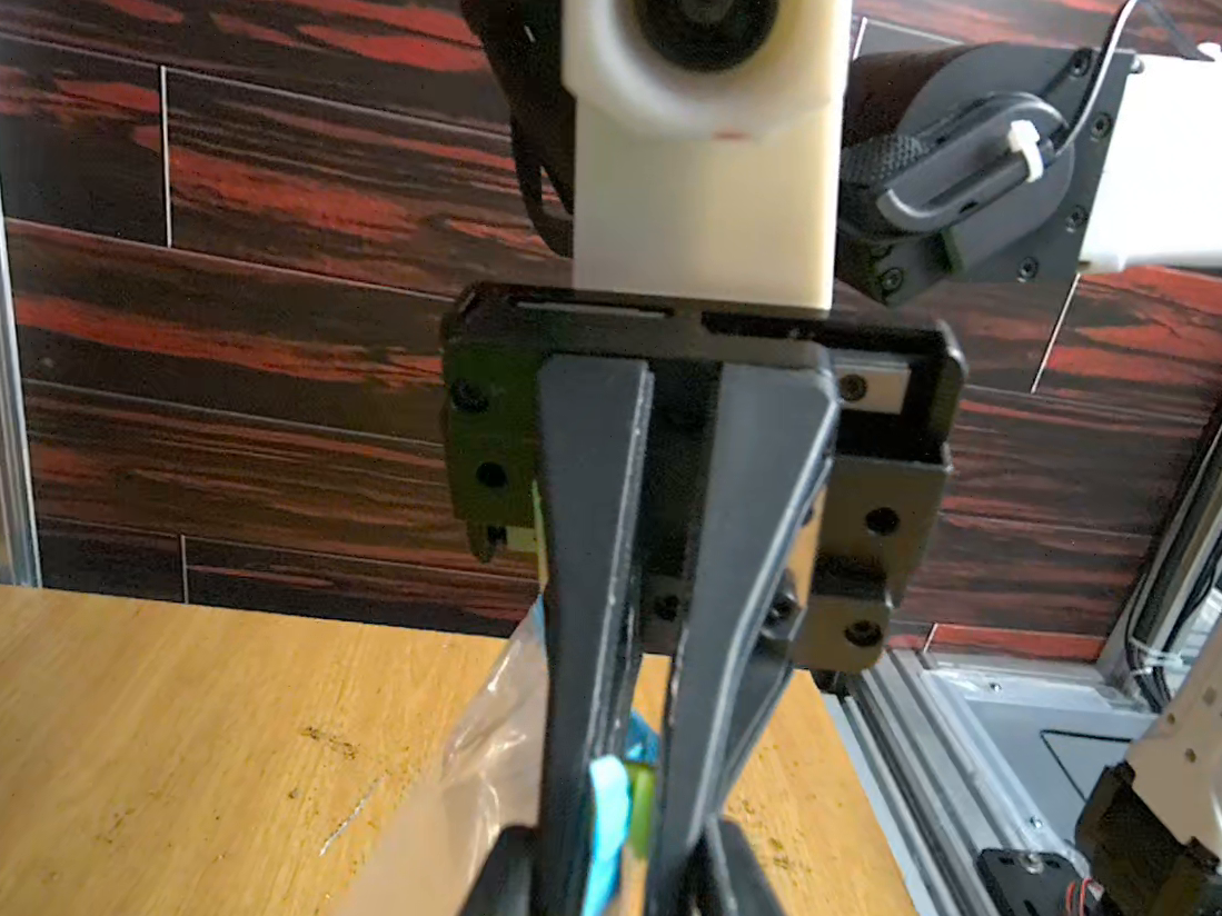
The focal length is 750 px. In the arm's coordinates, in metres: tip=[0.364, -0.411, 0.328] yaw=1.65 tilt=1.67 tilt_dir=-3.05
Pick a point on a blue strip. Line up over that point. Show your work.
Blue strip: pixel (603, 832)
Spot straight below the gripper: (603, 853)
Gap right in the picture ≈ -0.001 m
Gap up in the picture ≈ 0.002 m
Picture right, in the arm's axes = (cos(yaw), sin(yaw)) = (cos(1.65), sin(1.65)) = (-0.079, 0.997)
Picture up, in the arm's axes = (-sin(yaw), cos(yaw)) = (-0.997, -0.079)
Move = gap right × picture right + gap up × picture up = -0.001 × (-0.079, 0.997) + 0.002 × (-0.997, -0.079) = (-0.002, -0.001) m
Target = tip + move = (0.364, -0.411) + (-0.002, -0.001) = (0.362, -0.412) m
Distance to move = √((-0.002)² + (-0.001)²) = 0.002 m
Lined up already (within 0.02 m)? 0.002 < 0.02, so yes
